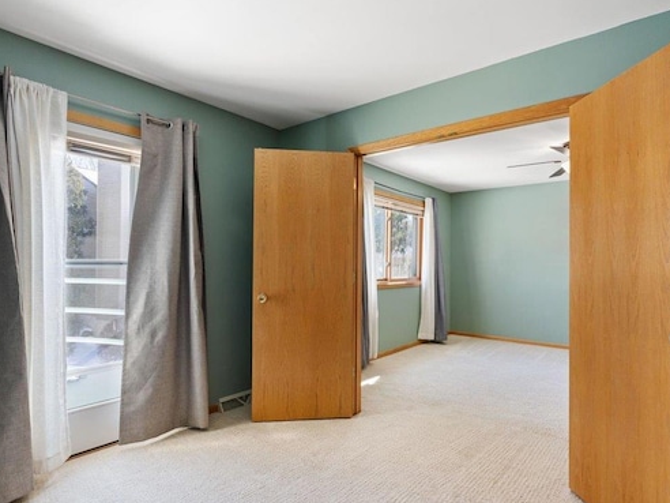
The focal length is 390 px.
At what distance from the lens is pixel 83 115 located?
2.31 metres

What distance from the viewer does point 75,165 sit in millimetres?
2374

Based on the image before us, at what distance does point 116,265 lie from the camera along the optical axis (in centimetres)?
255

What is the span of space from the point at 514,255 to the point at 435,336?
1732mm

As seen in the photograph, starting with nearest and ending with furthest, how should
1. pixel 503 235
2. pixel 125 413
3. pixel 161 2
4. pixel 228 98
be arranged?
pixel 161 2 < pixel 125 413 < pixel 228 98 < pixel 503 235

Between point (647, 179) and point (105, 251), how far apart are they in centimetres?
289

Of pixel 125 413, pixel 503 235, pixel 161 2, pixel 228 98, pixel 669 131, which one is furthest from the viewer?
pixel 503 235

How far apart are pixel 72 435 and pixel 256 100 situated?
249 cm

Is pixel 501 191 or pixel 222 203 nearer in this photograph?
pixel 222 203

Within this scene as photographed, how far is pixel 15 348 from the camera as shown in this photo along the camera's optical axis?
1.87 meters

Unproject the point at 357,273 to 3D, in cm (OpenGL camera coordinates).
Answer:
(17, -17, -293)

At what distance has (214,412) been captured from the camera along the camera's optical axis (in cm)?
294

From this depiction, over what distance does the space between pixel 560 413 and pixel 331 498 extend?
2.02 meters

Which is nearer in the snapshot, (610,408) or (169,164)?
(610,408)

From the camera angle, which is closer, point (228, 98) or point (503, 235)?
point (228, 98)

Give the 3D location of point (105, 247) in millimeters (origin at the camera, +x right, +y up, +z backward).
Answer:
(-1471, 24, -2506)

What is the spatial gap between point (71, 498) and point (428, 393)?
261cm

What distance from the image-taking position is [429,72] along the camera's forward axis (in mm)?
2468

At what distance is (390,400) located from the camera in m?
3.22

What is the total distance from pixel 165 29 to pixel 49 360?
6.04 ft

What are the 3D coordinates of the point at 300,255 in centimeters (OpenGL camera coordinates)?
(-25, -3, -283)

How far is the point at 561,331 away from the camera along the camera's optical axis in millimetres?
5289

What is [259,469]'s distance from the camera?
2.10 m
